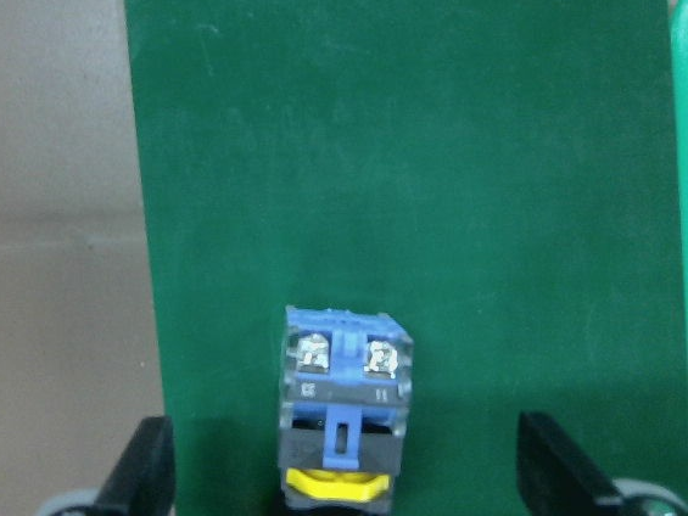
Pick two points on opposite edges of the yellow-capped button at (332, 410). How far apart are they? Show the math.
Real size ≈ 3.2 cm
Endpoints: (278, 408), (409, 415)
Size in the image = √((409 − 278)² + (415 − 408)²) = 131 px
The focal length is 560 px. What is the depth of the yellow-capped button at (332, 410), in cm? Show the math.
Distance = focal length × real size ÷ size in the image = 560 × 3.2 ÷ 131 = 13.7 cm
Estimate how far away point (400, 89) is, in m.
0.153
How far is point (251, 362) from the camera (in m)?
0.158
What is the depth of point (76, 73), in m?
0.227
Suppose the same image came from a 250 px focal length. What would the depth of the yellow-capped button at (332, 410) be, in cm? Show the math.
Distance = focal length × real size ÷ size in the image = 250 × 3.2 ÷ 131 = 6.1 cm
